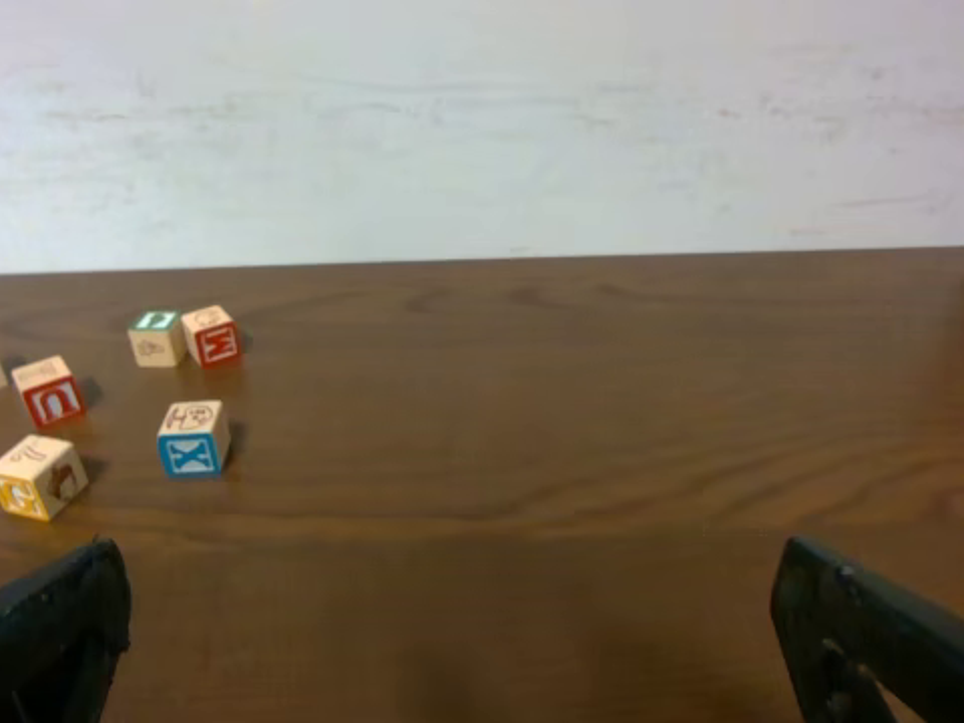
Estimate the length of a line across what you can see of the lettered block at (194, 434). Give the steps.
Actual size: about 4.1 cm
Edges: (194, 402), (194, 476)
Apparent size = 476 - 402 = 74 px
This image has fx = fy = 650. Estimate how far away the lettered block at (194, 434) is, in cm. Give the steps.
Distance from the camera = focal length * actual size / apparent size = 650 * 4.1 / 74 = 36.0 cm
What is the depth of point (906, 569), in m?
0.302
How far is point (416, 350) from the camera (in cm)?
47.4
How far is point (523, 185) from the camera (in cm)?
57.6
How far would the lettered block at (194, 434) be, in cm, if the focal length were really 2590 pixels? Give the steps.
Distance from the camera = focal length * actual size / apparent size = 2590 * 4.1 / 74 = 143.5 cm
